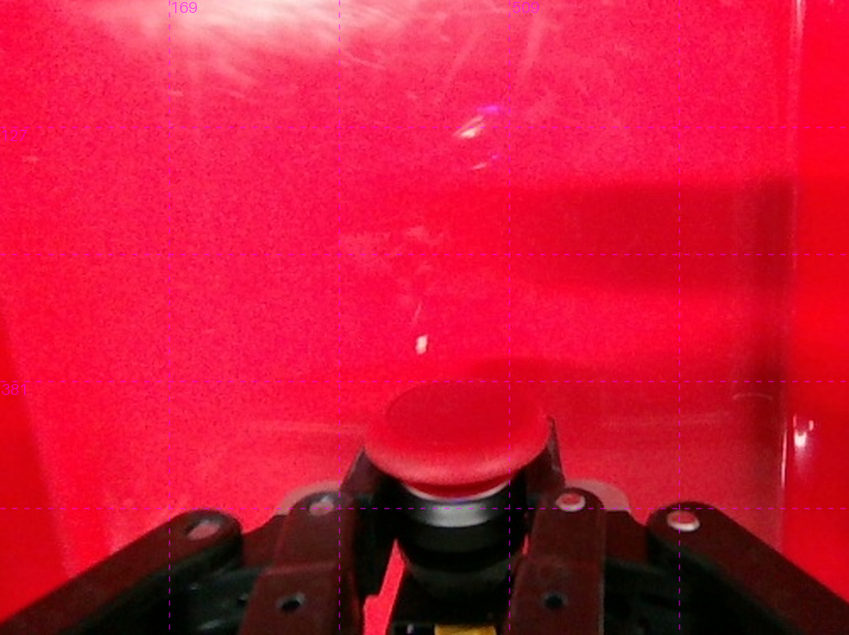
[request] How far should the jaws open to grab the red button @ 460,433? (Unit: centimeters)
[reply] 3.7 cm.
